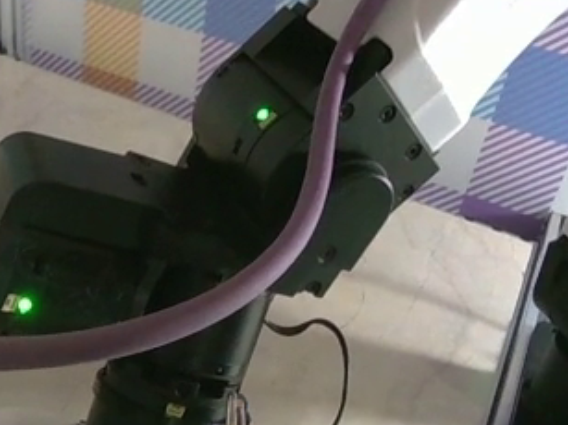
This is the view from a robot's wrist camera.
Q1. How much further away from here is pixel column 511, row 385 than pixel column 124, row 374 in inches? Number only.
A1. 11.0

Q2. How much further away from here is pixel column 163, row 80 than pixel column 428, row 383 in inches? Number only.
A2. 15.5

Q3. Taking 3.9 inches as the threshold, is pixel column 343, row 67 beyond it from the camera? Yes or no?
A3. Yes

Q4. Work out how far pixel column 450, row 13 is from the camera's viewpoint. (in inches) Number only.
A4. 9.6

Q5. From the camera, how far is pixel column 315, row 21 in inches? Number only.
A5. 10.6

